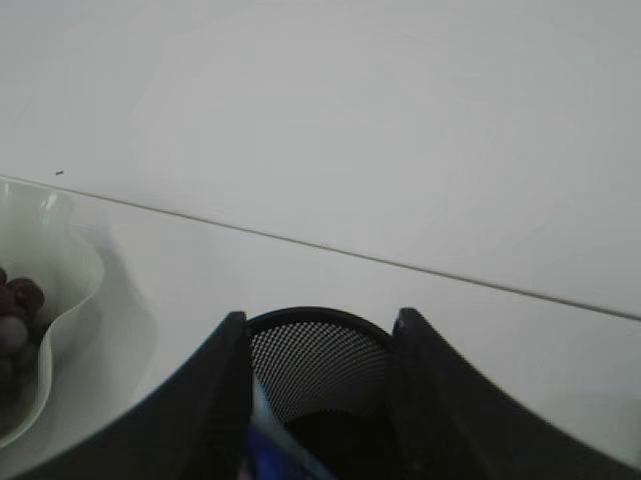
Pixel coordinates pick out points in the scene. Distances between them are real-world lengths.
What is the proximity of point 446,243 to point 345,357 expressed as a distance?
143 millimetres

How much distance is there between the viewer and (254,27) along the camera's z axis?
1.742 ft

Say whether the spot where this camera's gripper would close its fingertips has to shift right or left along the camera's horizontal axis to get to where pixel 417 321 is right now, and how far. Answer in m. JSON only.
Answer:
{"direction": "right", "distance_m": 0.022}

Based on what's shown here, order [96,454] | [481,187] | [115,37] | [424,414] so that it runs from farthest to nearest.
[115,37] > [481,187] > [424,414] > [96,454]

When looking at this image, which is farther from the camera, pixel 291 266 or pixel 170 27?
pixel 170 27

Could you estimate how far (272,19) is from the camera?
1.766ft

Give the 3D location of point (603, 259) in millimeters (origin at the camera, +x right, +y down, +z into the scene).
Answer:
(160, 22, 283)

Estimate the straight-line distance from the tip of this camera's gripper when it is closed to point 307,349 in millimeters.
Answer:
66

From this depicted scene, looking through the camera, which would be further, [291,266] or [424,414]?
[291,266]

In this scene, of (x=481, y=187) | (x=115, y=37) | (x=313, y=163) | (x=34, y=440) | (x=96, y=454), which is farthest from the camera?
(x=115, y=37)

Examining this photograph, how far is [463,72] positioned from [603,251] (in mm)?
204

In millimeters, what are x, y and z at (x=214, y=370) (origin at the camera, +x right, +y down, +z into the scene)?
(-19, 27, 88)

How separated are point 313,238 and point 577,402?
17.1 centimetres

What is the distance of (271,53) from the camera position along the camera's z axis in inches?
19.24

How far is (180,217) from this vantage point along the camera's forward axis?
1.160 feet

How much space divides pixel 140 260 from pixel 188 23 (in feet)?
1.11

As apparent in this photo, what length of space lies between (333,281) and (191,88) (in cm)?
26.5

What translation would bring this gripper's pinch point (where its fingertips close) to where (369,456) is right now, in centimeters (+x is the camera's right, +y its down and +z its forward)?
(2.1, 7.8, 9.6)

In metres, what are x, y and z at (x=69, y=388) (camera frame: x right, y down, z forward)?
(-0.140, 0.093, 0.274)

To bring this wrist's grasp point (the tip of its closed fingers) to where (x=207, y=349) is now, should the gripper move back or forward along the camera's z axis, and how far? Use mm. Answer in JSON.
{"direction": "back", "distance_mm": 25}

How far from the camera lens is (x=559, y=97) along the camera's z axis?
38.5 centimetres

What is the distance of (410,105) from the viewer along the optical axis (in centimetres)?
40.5

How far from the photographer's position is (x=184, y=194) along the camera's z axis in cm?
36.8

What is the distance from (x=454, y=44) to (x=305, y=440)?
374 millimetres

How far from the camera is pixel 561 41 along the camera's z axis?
43.5 cm

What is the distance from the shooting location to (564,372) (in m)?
0.24
